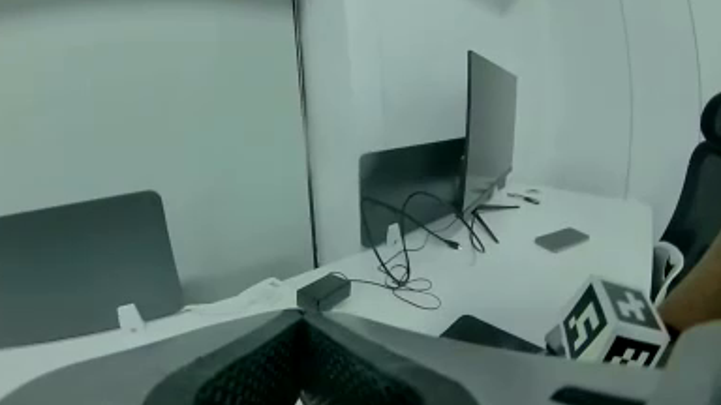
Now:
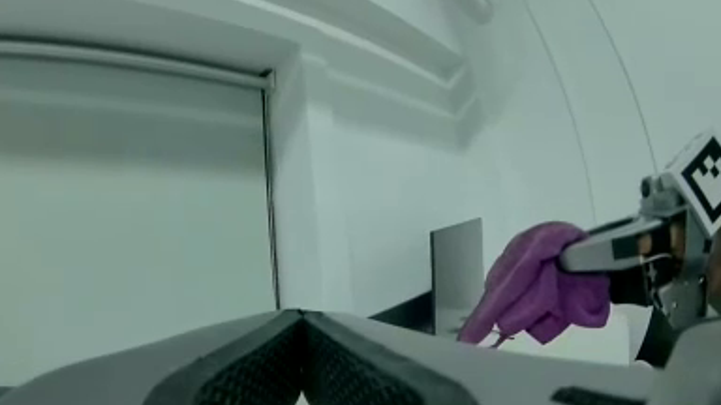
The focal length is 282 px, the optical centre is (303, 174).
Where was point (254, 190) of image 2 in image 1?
[281, 27]
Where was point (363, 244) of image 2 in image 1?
[395, 81]
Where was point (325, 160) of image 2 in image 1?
out of view
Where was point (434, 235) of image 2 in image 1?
[472, 53]
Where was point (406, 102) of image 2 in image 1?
out of view
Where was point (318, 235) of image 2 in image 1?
[350, 60]
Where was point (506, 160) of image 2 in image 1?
[546, 26]
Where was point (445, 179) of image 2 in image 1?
[482, 35]
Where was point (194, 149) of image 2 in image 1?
out of view
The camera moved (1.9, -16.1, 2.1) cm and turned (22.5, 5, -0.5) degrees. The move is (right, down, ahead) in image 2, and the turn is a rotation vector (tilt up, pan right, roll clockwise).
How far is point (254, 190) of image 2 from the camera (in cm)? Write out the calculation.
In image 1: (281, 27)
Lens distortion: too large to triangulate
Estimated depth ≈ 88.6 cm
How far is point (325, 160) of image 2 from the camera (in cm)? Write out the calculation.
In image 1: out of view, so can't triangulate
Estimated depth ≈ 78.3 cm
